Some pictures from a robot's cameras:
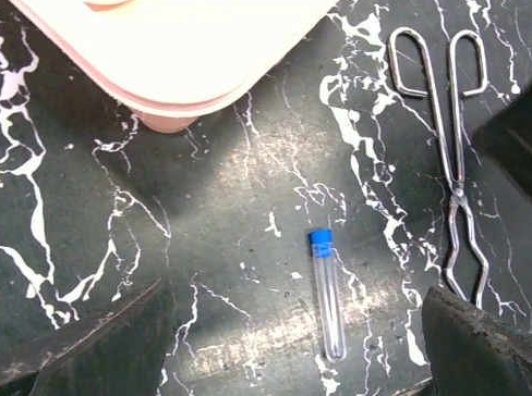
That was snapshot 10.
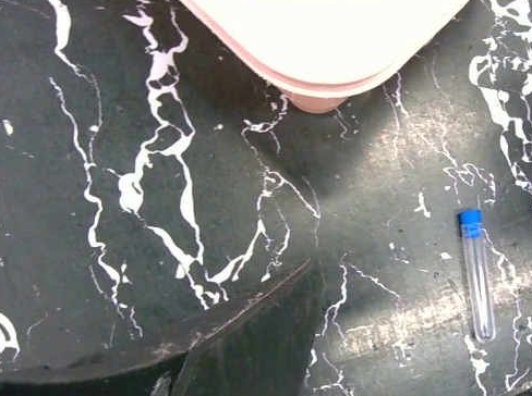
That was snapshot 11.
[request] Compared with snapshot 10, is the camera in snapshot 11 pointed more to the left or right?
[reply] Left
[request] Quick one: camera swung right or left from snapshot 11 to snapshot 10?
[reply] Right
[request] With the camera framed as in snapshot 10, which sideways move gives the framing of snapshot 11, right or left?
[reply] Left
